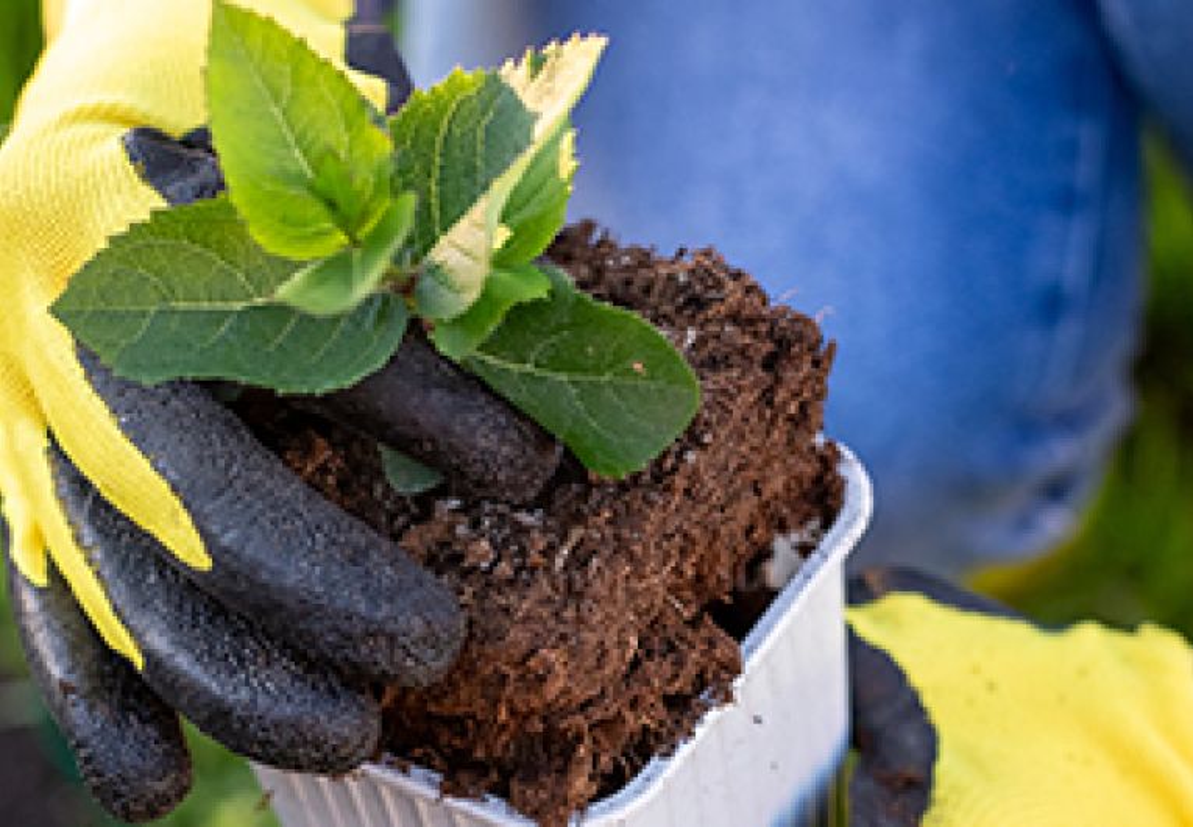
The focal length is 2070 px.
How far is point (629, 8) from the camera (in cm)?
53.4
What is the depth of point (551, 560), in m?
0.350
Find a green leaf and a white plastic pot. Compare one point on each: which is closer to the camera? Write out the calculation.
Green leaf: at (215, 311), depth ≈ 33.5 cm
White plastic pot: at (708, 768), depth ≈ 37.9 cm
Compare the depths: 33.5 < 37.9
Closer: green leaf
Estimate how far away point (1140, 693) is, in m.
0.442
